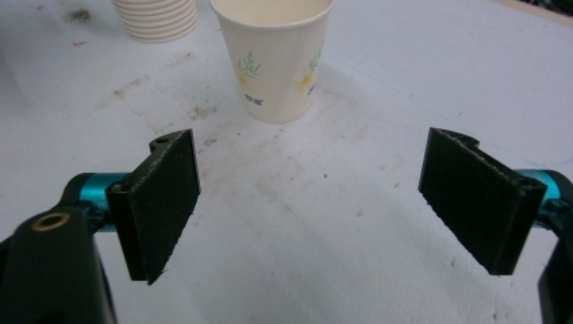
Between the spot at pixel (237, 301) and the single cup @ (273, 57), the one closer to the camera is the spot at pixel (237, 301).
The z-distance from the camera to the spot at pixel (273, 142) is 20.4 centimeters.
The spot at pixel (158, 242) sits 7.6 centimeters from the camera.
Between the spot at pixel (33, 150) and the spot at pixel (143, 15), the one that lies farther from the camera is the spot at pixel (143, 15).
